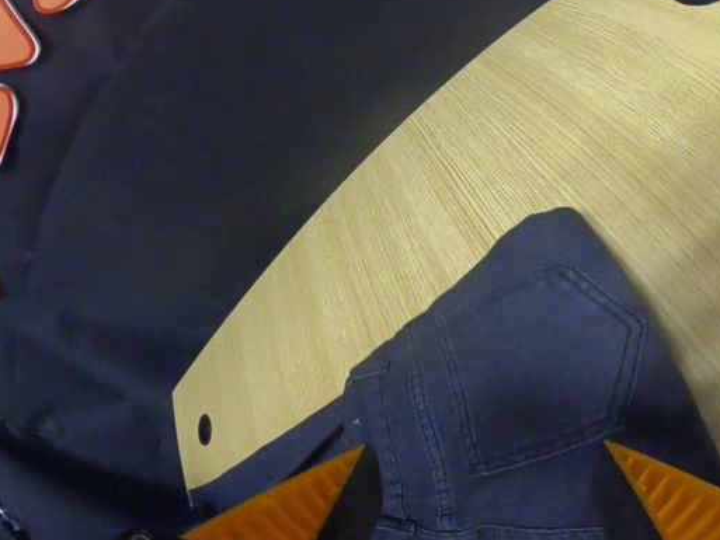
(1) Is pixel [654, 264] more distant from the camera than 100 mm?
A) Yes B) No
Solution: A) Yes
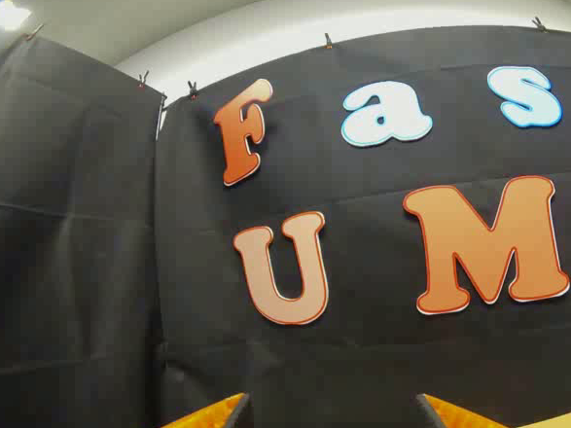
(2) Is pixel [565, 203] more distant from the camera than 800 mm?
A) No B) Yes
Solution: A) No
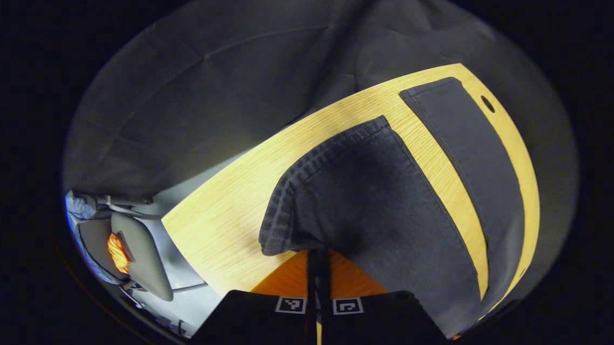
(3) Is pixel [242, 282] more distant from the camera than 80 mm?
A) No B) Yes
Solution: B) Yes
